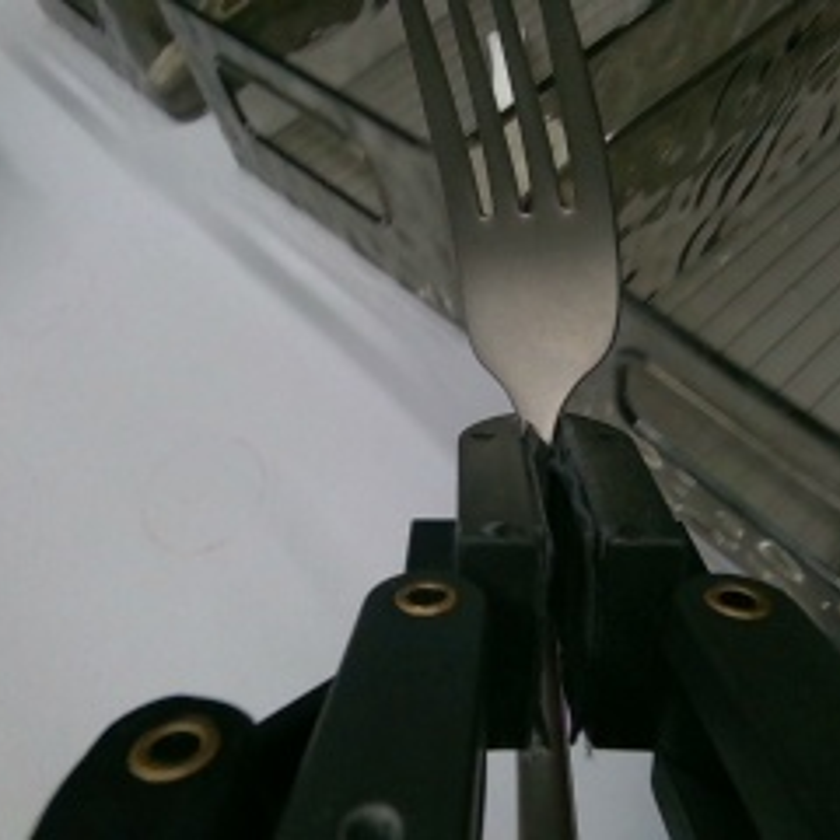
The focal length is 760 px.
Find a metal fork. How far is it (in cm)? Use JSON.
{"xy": [537, 236], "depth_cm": 11.6}
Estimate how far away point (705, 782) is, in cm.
6.5
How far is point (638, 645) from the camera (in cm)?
7.4
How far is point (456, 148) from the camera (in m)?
0.125
